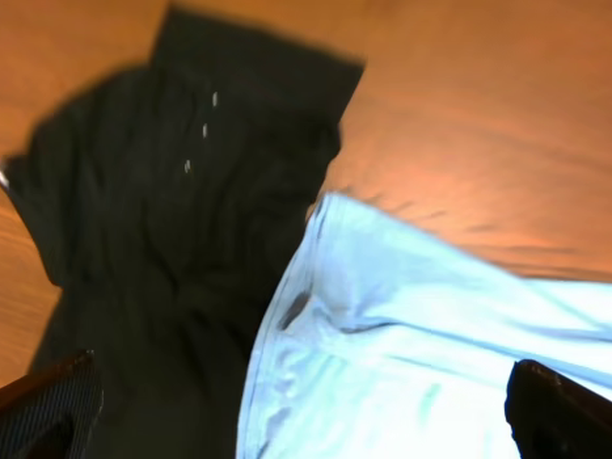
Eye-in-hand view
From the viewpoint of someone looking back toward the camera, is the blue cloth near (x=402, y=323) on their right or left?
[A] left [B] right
A
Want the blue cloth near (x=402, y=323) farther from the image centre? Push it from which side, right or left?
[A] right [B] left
B
